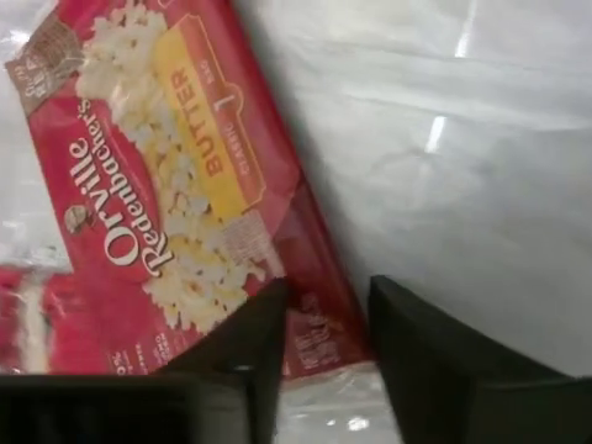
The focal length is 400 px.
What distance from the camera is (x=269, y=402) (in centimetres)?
7.4

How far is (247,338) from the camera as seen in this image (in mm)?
69

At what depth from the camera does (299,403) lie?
0.335 ft

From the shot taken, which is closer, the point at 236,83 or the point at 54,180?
the point at 236,83

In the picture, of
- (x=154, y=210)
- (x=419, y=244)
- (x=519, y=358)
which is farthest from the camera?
(x=154, y=210)

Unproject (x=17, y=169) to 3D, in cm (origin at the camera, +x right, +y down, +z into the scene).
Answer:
(-11.3, -2.1, 15.8)

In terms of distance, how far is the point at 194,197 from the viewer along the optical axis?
106 mm

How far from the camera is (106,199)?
0.391 feet

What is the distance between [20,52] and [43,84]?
0.018 m

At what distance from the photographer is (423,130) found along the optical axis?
0.083 metres

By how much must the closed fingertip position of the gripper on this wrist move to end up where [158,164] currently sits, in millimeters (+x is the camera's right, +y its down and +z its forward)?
(-46, -35, 1)

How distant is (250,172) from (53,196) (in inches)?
2.99

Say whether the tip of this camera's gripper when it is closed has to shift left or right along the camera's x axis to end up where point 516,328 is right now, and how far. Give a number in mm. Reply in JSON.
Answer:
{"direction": "right", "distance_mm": 35}

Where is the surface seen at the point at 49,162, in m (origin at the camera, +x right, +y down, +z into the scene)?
(-0.082, -0.020, 0.130)

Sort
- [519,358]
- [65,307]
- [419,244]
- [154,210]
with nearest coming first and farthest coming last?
[519,358], [419,244], [154,210], [65,307]

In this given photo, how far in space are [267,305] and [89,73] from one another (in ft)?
0.303

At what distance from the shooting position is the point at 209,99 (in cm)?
10.2

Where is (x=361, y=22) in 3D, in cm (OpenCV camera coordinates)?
(1.4, -4.3, 8.6)

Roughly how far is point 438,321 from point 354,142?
4.2cm

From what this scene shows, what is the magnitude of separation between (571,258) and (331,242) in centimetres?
4.6

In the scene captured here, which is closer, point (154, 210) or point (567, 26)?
point (567, 26)

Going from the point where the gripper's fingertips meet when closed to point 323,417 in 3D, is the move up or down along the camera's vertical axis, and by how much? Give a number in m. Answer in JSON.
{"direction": "down", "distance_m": 0.030}

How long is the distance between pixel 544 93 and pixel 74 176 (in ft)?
0.415

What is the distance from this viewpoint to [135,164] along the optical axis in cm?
11.4

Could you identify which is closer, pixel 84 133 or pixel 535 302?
pixel 535 302

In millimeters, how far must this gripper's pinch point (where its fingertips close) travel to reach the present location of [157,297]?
48

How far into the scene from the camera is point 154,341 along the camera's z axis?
11.4cm
